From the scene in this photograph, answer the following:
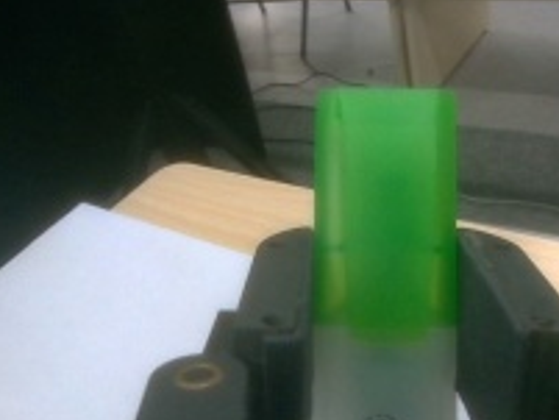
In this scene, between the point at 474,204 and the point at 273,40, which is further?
the point at 273,40

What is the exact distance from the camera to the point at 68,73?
1.157 metres

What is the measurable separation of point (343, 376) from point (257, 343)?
0.022 metres

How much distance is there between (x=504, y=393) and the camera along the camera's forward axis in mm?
73

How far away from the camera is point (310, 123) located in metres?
1.923

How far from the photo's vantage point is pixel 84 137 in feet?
3.955

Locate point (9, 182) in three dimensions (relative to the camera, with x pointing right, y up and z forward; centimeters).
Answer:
(-46.2, 4.6, 108.4)

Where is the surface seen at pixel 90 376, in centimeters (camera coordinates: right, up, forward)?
(-11.2, -10.0, 36.7)

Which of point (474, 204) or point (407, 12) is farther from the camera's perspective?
point (407, 12)

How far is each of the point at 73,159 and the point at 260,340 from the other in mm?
1190

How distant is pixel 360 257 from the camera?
0.086 m

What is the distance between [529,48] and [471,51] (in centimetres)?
19.1

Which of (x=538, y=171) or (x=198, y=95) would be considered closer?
(x=198, y=95)

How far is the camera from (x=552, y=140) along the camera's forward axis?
61.18 inches

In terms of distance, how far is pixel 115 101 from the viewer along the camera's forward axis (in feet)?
4.132

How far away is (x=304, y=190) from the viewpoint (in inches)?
19.71

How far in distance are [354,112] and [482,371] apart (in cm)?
4.0

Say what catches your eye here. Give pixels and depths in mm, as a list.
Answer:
- green highlighter [385, 307]: 86 mm
